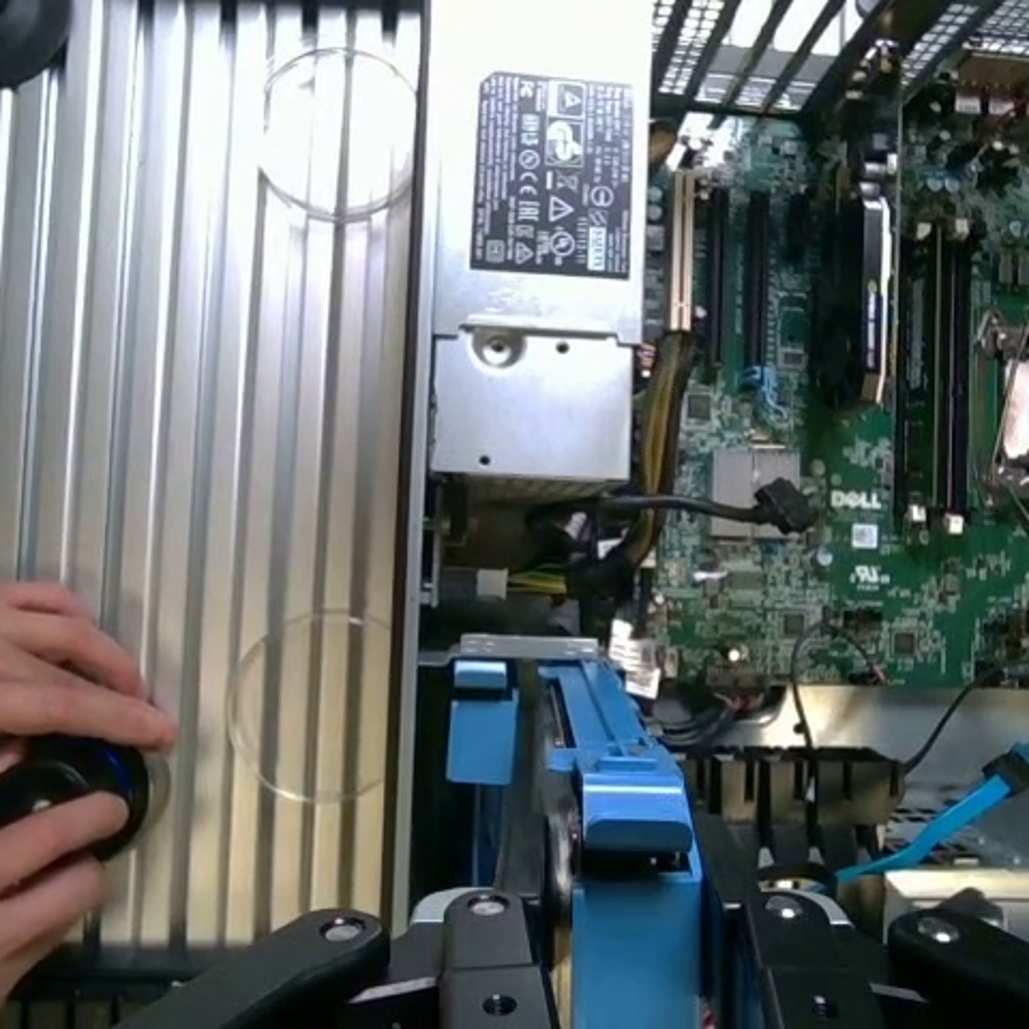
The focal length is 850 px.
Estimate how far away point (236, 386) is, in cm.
42.4
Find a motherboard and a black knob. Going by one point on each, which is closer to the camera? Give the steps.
Motherboard: pixel (1006, 483), depth: about 42.8 cm
Black knob: pixel (63, 770), depth: about 36.1 cm
Depths: 36.1 < 42.8
Closer: black knob
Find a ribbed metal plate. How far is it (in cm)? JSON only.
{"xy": [157, 369], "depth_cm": 42.1}
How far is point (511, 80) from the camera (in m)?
0.266
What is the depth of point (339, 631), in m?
0.425
